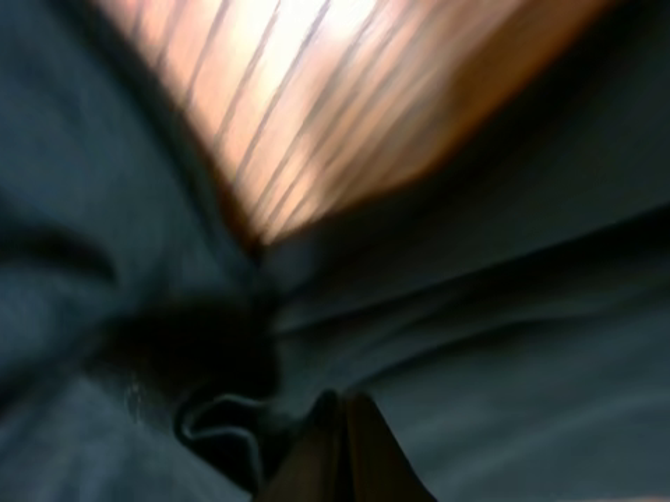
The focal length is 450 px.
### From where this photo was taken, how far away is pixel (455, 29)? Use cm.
10.5 cm

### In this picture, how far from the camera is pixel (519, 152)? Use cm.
11.5 cm

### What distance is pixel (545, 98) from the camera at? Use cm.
10.8 cm

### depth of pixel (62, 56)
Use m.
0.127 m

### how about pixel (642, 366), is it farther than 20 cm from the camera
no

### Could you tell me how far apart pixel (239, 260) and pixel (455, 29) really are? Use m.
0.094 m

